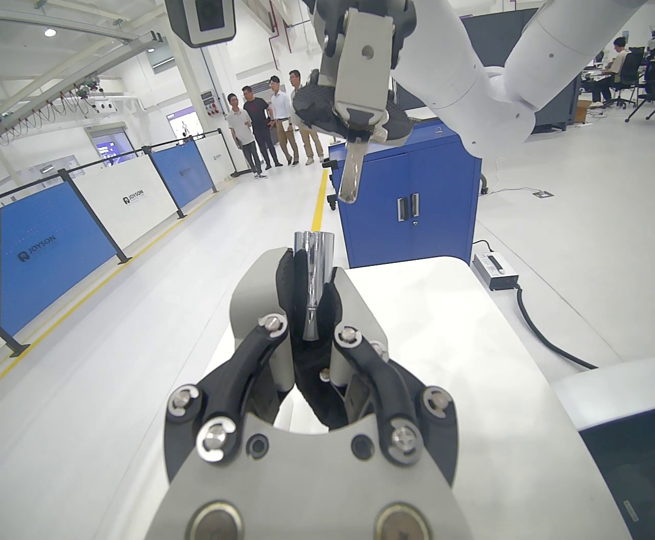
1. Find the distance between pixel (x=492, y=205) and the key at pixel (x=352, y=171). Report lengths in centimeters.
253.2
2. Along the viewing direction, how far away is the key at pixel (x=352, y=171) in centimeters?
10.7
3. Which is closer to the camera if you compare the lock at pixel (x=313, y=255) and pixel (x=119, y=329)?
lock at pixel (x=313, y=255)
